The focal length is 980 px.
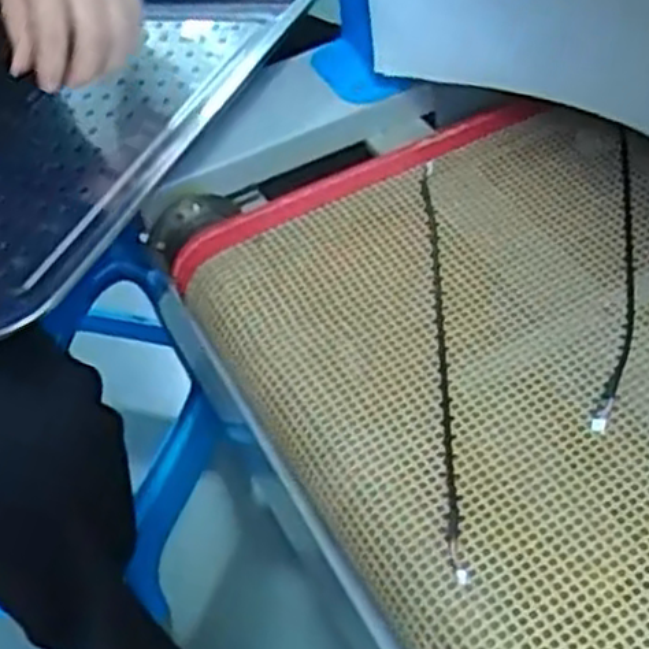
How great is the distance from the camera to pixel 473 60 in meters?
0.579

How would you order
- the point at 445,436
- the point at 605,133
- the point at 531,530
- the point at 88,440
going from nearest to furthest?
1. the point at 531,530
2. the point at 445,436
3. the point at 605,133
4. the point at 88,440

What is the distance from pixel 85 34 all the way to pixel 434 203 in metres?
0.246

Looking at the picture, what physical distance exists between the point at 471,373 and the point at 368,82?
0.239 meters

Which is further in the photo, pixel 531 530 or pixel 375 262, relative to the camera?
pixel 375 262

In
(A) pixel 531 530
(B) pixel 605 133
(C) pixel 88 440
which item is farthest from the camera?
(C) pixel 88 440

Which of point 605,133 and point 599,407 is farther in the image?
point 605,133

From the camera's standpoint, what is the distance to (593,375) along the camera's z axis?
0.494 m

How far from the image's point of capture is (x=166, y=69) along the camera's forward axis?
2.311 feet

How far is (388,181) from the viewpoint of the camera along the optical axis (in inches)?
23.88

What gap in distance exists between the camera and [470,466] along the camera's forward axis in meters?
0.469

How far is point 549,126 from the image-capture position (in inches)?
24.63

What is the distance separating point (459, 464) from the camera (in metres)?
0.469

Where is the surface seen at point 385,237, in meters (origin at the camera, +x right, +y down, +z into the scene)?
(0.036, -0.052, 0.578)

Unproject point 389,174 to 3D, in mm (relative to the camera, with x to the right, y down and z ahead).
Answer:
(41, -95, 615)

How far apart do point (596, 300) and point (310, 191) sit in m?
0.188

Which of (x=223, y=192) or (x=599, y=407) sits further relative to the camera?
(x=223, y=192)

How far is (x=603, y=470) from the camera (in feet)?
1.487

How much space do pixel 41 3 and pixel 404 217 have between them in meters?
0.265

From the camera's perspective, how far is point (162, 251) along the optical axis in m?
0.630

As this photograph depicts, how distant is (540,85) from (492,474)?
0.785 ft

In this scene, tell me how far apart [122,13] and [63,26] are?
0.037m

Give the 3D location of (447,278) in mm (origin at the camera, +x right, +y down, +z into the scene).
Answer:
(70, -26, 551)
